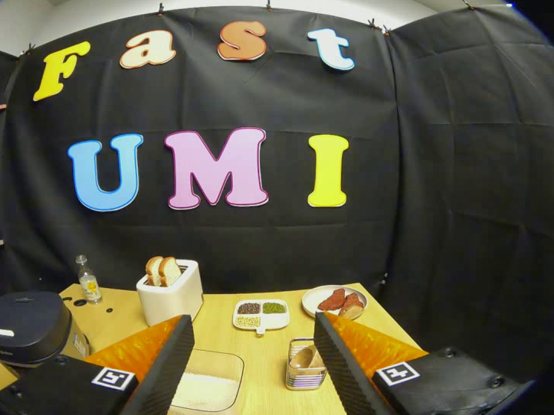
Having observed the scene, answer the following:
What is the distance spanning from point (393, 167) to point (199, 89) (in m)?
0.932

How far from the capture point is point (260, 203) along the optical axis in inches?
35.38

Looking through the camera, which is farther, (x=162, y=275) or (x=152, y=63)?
(x=152, y=63)

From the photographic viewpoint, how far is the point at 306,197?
951 mm

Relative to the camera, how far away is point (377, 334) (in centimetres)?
10.2

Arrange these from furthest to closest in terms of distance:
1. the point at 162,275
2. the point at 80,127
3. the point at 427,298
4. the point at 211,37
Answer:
1. the point at 427,298
2. the point at 211,37
3. the point at 80,127
4. the point at 162,275

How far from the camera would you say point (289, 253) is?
0.953 metres

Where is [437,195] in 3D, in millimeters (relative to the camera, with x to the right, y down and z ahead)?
(688, -57, 879)

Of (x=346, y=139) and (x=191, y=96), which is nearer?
(x=191, y=96)

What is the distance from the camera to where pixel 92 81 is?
652 millimetres

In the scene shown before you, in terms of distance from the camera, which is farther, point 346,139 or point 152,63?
point 346,139

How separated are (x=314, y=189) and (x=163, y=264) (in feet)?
2.087

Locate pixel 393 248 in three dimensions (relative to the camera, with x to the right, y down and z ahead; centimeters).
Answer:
(56.9, 22.1, 108.1)

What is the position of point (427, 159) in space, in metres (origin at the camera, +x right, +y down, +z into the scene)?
(0.678, -0.239, 0.930)

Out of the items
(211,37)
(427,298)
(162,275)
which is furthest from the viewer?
(427,298)

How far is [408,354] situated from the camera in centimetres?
7.8

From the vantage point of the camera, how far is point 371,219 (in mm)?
1052

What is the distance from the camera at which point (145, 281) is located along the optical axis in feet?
1.814

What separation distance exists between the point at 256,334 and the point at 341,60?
132.1 centimetres

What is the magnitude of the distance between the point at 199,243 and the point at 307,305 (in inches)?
17.80

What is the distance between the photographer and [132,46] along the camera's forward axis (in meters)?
0.668

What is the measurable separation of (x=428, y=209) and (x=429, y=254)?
21.8 centimetres

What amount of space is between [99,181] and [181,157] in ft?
1.091
